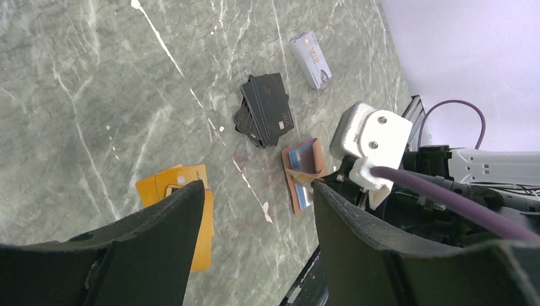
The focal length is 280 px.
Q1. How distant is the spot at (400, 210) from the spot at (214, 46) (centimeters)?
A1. roughly 28.4 centimeters

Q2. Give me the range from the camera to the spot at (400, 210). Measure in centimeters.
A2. Roughly 23.3 centimeters.

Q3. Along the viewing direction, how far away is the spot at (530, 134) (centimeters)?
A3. That's 68.7 centimeters.

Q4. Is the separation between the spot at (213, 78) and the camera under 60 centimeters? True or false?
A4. true

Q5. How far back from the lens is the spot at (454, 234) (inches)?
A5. Its depth is about 8.1 inches.

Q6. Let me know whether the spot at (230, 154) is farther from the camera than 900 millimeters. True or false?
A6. false

